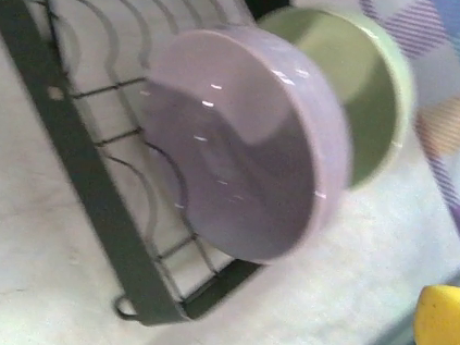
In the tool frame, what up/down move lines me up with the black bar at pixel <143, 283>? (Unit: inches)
4.2 inches down
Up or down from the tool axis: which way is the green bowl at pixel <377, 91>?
Down
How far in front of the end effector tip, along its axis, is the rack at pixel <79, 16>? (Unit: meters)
0.292 meters
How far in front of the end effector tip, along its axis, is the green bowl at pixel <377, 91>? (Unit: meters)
0.219 meters
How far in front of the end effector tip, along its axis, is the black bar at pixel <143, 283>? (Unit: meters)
0.120 meters
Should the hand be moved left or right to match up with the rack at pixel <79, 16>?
Left
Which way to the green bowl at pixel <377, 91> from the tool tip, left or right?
Right
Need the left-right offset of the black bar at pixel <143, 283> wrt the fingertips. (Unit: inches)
1.2 inches to the left
